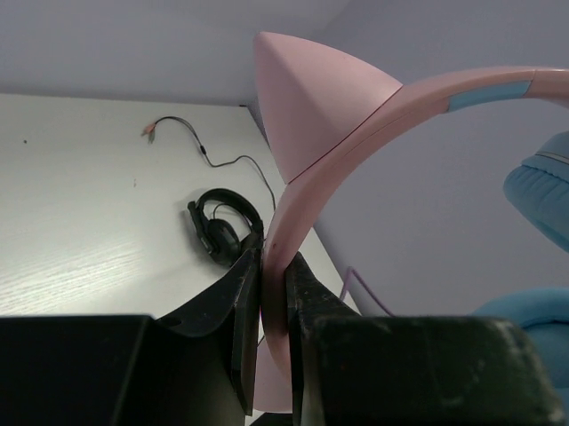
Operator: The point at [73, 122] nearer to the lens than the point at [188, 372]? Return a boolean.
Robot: false
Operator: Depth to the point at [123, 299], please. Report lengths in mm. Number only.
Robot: 535
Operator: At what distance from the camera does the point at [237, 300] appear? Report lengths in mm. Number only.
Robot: 91
